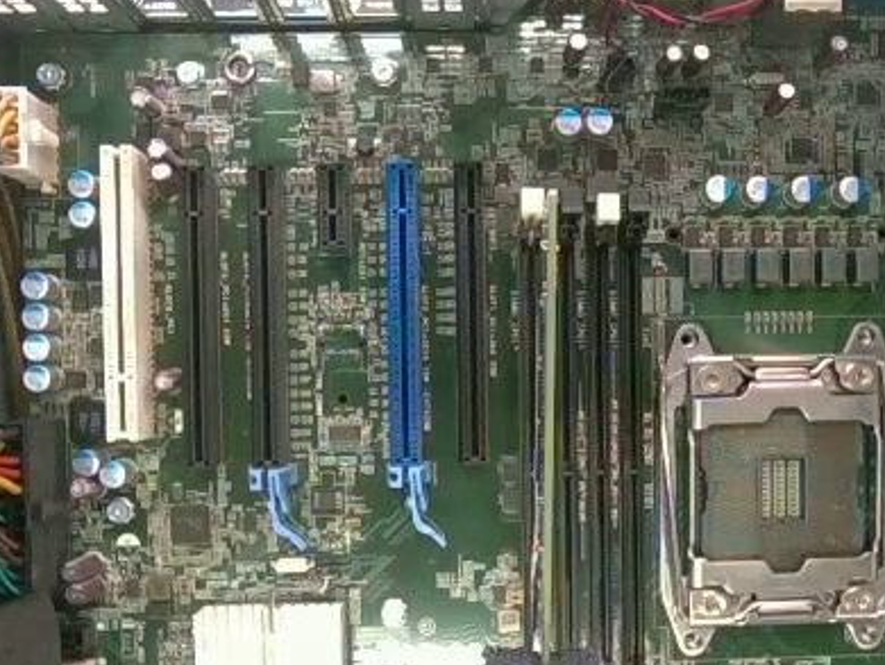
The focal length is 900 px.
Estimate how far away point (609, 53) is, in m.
0.26
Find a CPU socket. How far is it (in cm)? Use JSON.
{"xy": [784, 477], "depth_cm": 27.7}
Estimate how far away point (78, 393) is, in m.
0.27
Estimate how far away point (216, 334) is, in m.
0.27
